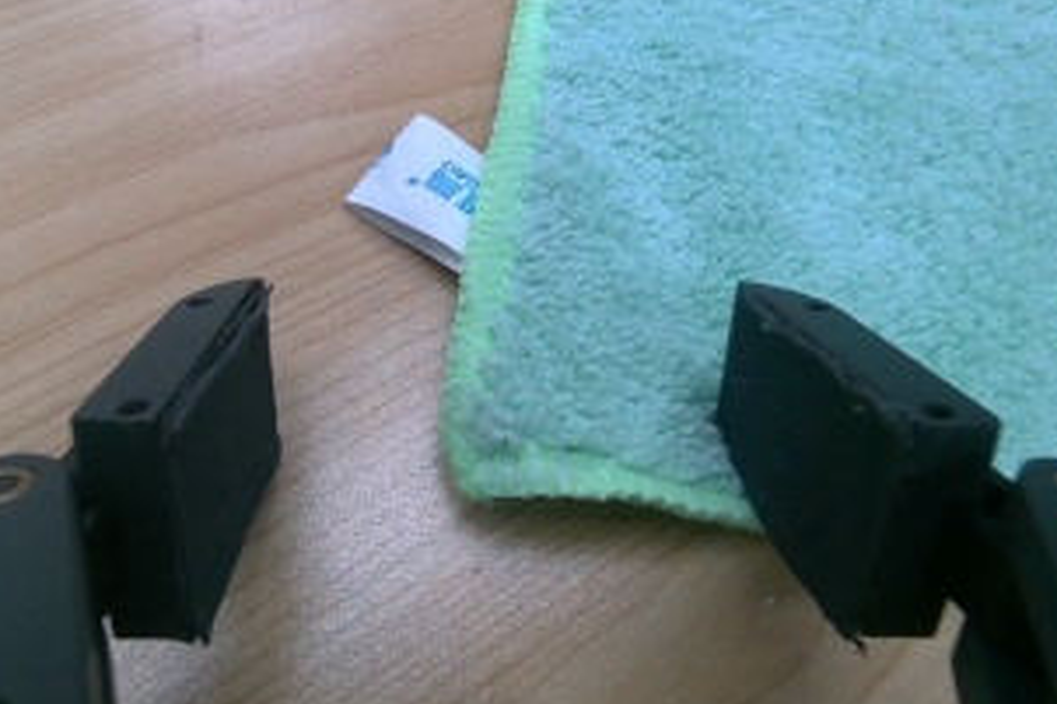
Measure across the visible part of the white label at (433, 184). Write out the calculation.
Actual size ≈ 1.8 cm
Edge pixels: (399, 240), (461, 142)
Size in the image = √((461 - 399)² + (240 - 142)²) = 116 px
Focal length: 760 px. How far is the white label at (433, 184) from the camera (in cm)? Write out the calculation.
Depth = focal length · actual size / size in the image = 760 · 1.8 / 116 = 11.8 cm
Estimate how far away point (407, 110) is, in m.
0.13
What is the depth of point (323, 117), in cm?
13.2
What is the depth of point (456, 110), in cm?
13.3
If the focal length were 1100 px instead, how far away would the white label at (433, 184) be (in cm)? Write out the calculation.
Depth = focal length · actual size / size in the image = 1100 · 1.8 / 116 = 17.1 cm
